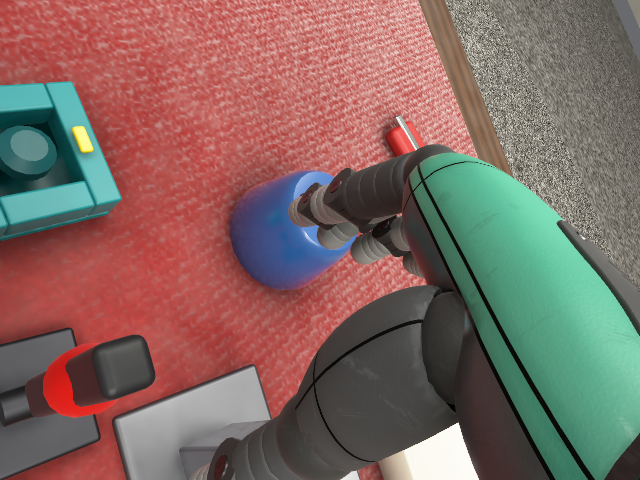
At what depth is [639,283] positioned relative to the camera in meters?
3.223

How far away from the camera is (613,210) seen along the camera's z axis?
332.7 cm

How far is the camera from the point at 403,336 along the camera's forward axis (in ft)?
0.320

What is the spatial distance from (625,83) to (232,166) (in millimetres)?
4955

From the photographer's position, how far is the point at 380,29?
0.649m

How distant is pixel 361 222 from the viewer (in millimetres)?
184

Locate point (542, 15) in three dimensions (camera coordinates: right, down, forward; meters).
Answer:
(1.561, -1.575, 3.623)

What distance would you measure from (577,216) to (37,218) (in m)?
3.116

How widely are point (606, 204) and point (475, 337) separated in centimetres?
367.3

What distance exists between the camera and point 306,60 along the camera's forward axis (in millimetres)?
541

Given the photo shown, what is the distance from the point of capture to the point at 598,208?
10.436 feet

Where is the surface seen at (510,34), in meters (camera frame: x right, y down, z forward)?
(1.164, -1.256, 3.156)

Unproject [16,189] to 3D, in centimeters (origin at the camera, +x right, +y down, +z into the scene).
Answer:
(-18.9, -3.1, 32.2)

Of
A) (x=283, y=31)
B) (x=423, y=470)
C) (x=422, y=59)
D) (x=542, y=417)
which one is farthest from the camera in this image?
(x=422, y=59)

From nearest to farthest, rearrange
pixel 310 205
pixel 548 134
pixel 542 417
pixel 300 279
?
pixel 542 417
pixel 310 205
pixel 300 279
pixel 548 134

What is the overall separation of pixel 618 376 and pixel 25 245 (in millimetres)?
334

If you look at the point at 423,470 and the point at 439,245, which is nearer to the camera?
the point at 439,245

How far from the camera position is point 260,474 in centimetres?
13.1

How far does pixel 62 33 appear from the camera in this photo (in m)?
0.379

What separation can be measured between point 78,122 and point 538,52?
141.58 inches

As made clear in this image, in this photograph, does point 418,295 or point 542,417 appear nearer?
point 542,417

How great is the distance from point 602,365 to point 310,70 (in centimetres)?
50.7

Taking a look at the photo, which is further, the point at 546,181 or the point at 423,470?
the point at 546,181
